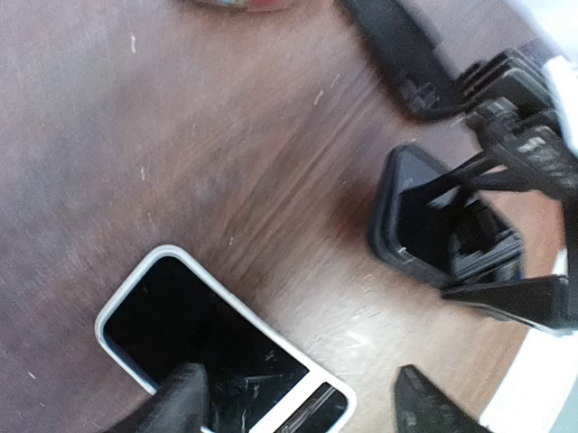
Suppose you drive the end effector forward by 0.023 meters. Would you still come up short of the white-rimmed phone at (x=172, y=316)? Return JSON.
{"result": true}
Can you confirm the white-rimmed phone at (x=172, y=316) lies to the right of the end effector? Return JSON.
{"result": false}
